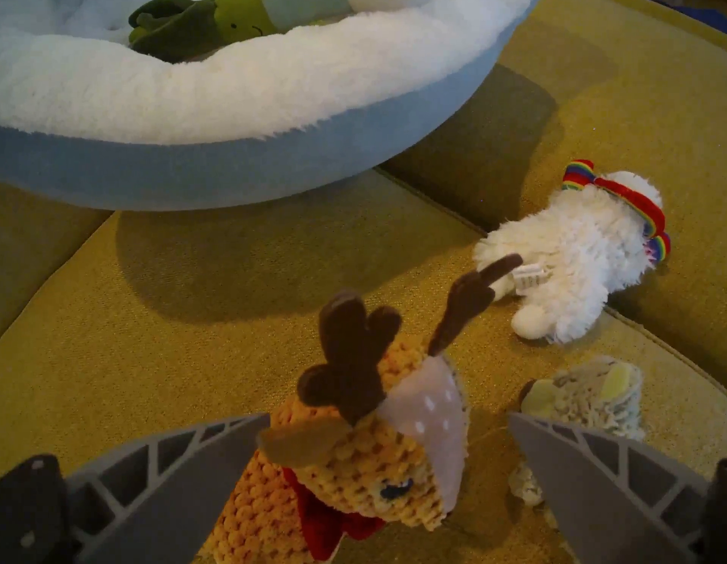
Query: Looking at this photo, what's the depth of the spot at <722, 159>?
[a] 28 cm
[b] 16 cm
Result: a
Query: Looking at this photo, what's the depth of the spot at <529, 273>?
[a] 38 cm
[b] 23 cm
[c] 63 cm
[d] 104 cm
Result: b
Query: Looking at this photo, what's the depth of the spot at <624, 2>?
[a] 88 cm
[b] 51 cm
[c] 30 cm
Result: b
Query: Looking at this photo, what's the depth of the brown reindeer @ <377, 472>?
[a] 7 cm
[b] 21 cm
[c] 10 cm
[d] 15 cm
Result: c
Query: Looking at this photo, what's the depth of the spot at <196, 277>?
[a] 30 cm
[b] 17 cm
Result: a
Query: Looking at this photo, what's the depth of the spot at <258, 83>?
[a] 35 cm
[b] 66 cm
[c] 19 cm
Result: c
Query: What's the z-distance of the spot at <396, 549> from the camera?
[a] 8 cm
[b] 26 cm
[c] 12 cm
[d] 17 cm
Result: d
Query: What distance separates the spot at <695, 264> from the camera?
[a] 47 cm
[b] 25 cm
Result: b
